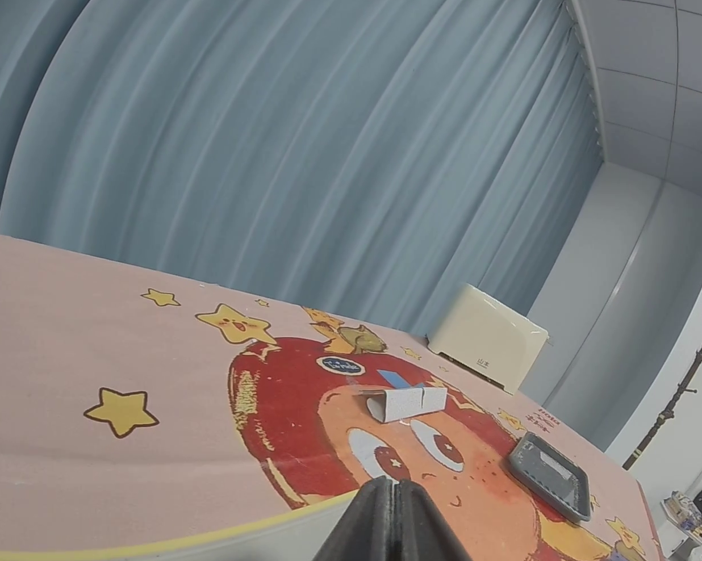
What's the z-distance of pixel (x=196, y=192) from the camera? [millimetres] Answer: Pixel (x=196, y=192) sits about 742 millimetres away.
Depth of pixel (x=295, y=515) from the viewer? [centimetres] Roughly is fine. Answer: Its depth is about 11 centimetres.
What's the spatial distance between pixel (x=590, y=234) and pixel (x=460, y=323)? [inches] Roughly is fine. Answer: My estimate is 108 inches.
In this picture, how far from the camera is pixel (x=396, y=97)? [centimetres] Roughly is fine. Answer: Depth: 99 centimetres.
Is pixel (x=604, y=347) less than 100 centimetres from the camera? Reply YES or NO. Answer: NO
